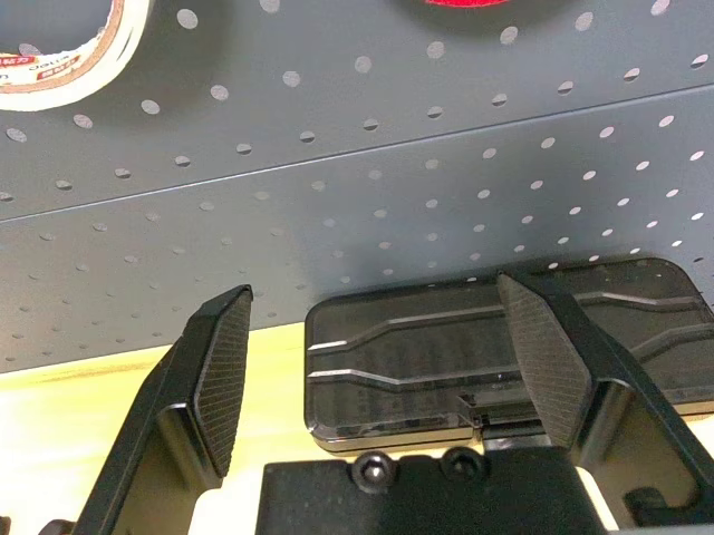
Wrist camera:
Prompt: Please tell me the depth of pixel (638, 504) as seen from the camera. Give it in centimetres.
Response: 6.4 centimetres

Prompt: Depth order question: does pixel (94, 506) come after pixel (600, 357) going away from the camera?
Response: No

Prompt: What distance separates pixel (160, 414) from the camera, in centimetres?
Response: 7.5 centimetres

